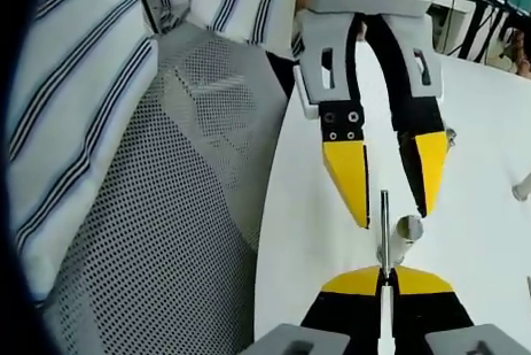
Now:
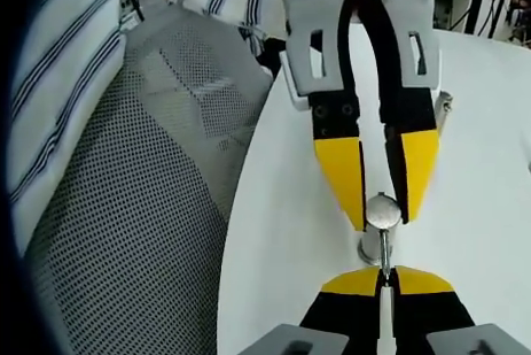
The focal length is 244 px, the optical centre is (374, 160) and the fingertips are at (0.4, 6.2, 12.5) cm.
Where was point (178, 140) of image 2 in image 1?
[194, 144]
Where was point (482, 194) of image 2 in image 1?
[473, 211]
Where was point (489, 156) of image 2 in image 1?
[479, 179]
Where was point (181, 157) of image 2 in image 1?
[199, 162]
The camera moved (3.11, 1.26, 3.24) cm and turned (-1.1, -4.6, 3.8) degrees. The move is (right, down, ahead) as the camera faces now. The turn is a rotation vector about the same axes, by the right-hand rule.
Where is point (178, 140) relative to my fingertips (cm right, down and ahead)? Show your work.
Same point in image 1: (194, 144)
Lens distortion: too large to triangulate
Depth ~ 16.4 cm
Right of the camera ~ -17.4 cm
Down from the camera ~ -1.7 cm
From the fingertips = (right, down, depth) - fingertips = (-17.4, -1.7, 16.4) - (0.4, 6.2, 12.5) = (-17.8, -7.9, 3.9) cm
If I closed now, would that point be between the fingertips? no
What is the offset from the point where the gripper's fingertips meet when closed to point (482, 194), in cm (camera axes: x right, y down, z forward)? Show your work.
Same point in image 1: (473, 211)
Lens distortion: small
Corrected for the turn = (473, 211) rotated by (1.1, 4.6, -3.8) degrees = (499, 200)
Parallax in x = 499 - 482 = 17 px
Pixels from centre = 499 - 374 = 125 px
Depth = (focal length * move right - pixels from centre * move ahead) / parallax = (244 * 3.11 - 125 * 3.24) / 17 = (758.84 - 405) / 17 = 353.84 / 17 = 20.8 cm
Right of the camera ~ 9.9 cm
Down from the camera ~ 3.2 cm
From the fingertips = (right, down, depth) - fingertips = (9.9, 3.2, 20.8) - (0.4, 6.2, 12.5) = (9.5, -3.0, 8.3) cm
If I closed now, would that point be between the fingertips? no
